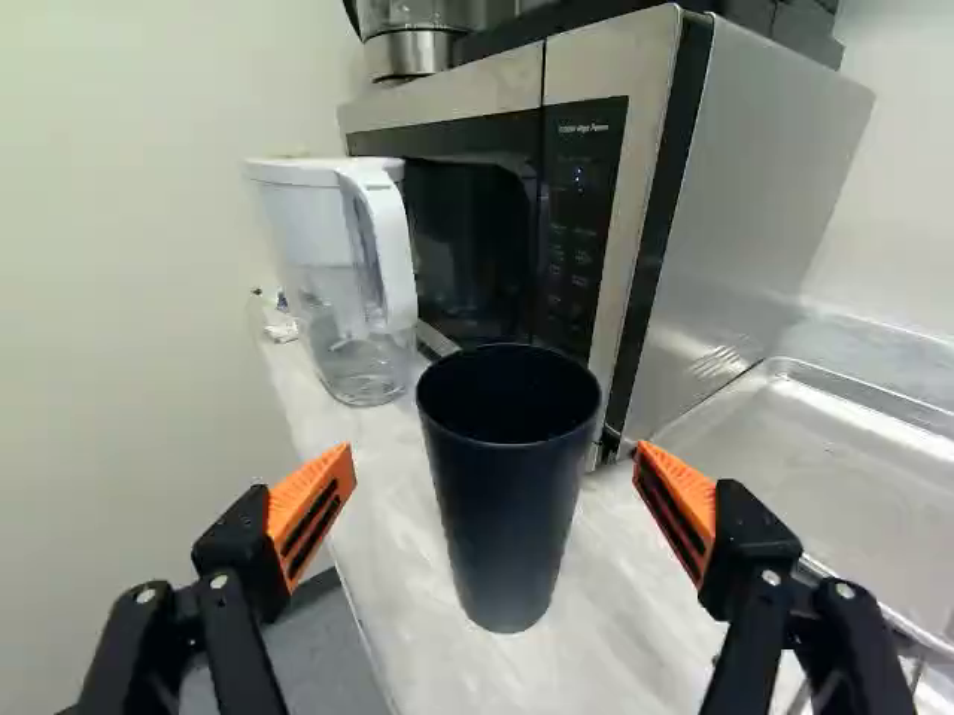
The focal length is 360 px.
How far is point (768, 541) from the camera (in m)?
0.107
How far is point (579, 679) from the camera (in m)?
0.207
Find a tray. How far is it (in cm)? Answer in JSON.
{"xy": [835, 432], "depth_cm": 37.8}
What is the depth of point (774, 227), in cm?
30.0
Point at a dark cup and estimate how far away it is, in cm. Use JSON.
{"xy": [507, 514], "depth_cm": 15.8}
